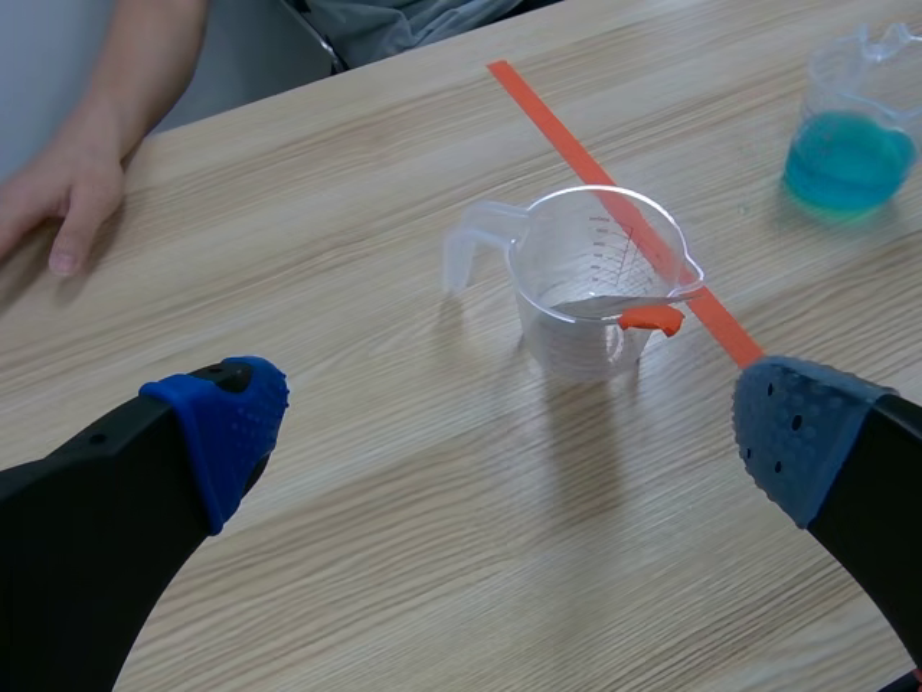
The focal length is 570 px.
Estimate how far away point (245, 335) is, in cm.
38.9
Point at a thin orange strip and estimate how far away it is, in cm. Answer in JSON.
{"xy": [728, 332], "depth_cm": 36.1}
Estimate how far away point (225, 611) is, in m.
0.298
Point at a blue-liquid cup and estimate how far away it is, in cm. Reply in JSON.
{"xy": [853, 157], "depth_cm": 36.2}
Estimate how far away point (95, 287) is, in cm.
42.3
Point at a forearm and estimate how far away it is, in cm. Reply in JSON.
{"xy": [146, 65], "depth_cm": 50.7}
